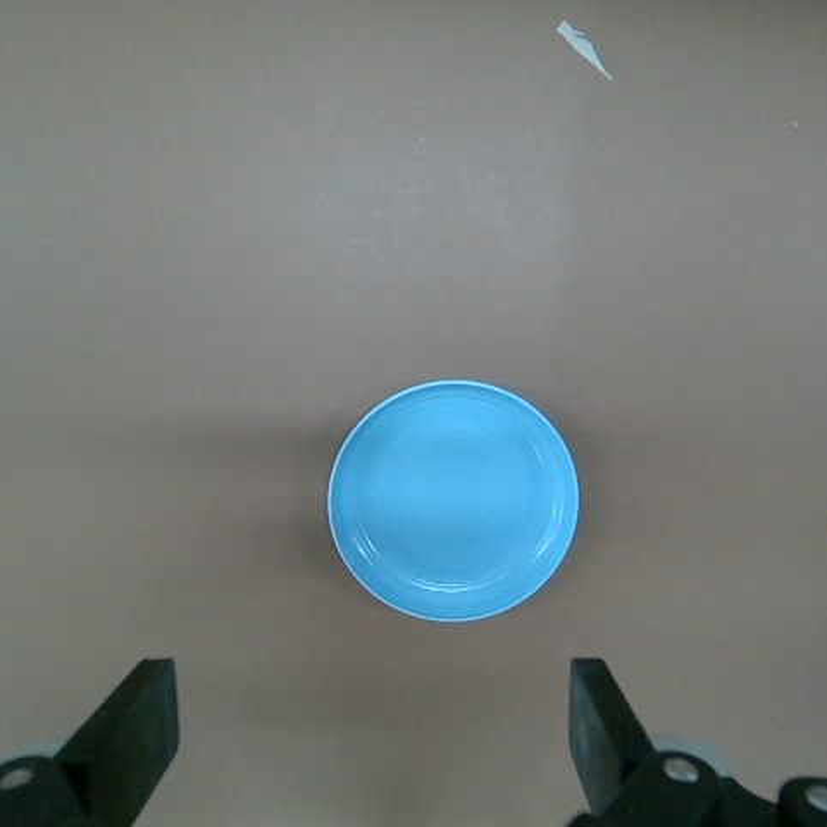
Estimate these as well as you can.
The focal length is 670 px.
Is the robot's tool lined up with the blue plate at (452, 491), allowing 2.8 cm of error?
nope
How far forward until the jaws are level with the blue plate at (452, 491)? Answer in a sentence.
The gripper's remaining advance to be level with the blue plate at (452, 491) is 37.4 cm.
